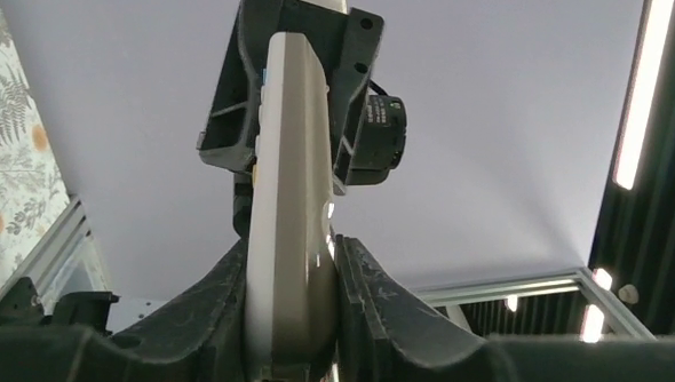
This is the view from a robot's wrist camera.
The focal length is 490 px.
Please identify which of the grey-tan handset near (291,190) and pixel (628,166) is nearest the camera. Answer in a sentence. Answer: I'd say the grey-tan handset near (291,190).
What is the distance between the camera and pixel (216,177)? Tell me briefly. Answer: Depth: 84.3 centimetres.
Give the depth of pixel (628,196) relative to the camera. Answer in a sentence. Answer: That's 282.8 centimetres.
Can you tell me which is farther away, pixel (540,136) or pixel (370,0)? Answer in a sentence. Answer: Pixel (540,136) lies farther out.
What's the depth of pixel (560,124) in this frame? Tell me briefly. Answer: Approximately 87.1 centimetres.
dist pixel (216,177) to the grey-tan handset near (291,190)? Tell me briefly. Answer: 74.7 centimetres or so.
